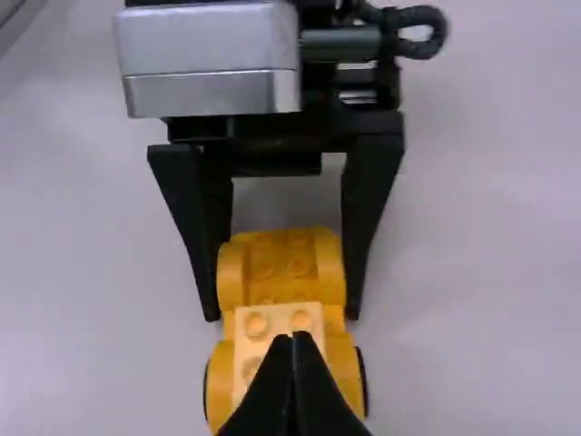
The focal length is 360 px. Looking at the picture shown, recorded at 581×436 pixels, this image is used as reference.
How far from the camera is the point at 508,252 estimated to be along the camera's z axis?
0.605ft

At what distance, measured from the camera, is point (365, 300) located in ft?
0.576

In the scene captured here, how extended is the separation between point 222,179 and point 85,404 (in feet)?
0.388

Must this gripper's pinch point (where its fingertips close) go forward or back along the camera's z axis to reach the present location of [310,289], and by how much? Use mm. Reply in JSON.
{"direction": "forward", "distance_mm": 56}

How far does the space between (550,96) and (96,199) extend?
0.320m

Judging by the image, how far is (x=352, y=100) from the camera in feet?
0.482

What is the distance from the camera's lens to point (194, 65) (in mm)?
89

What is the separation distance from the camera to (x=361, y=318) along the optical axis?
0.560 ft

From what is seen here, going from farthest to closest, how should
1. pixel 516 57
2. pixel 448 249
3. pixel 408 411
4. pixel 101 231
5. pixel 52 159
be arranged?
pixel 516 57, pixel 52 159, pixel 101 231, pixel 448 249, pixel 408 411

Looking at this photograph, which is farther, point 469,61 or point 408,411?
point 469,61

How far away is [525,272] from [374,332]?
84mm

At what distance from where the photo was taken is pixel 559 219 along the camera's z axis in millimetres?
193

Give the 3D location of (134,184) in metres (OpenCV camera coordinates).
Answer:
(-0.103, -0.025, 0.233)

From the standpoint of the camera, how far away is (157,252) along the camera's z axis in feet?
0.659

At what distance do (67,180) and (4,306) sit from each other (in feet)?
0.296

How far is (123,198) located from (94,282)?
58 millimetres

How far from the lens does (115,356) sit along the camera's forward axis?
16.9 centimetres

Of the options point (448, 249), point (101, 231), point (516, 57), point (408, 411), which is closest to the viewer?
point (408, 411)

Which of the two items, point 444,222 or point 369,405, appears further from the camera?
point 444,222

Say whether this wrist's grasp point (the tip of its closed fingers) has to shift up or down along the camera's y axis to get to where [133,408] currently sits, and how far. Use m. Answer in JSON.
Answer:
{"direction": "down", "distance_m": 0.047}

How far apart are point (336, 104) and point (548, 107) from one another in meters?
0.197

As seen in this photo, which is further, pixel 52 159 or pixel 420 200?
pixel 52 159

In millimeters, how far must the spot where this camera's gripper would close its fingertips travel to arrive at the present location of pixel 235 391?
41

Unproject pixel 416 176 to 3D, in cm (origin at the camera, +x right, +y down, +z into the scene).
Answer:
(7.7, -2.8, 21.8)

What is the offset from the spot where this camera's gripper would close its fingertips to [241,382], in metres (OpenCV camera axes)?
(-0.018, 0.020, 0.027)

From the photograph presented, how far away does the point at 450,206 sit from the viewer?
0.203 m

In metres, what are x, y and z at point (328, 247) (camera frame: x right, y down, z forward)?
(0.016, 0.011, 0.155)
